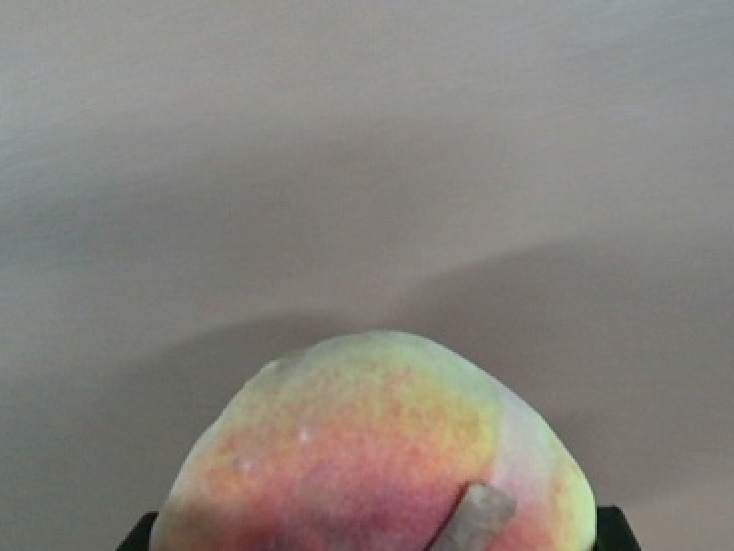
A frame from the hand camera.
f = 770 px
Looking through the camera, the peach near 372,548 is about 124 millimeters away.
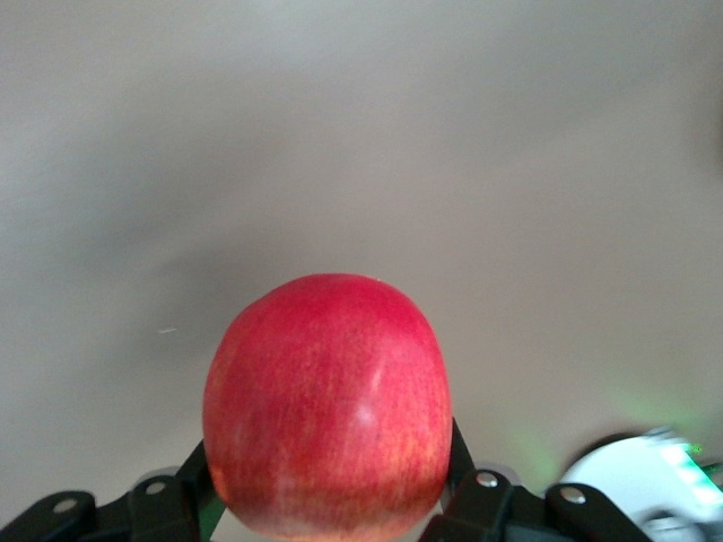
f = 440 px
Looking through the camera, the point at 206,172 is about 309 millimeters away.
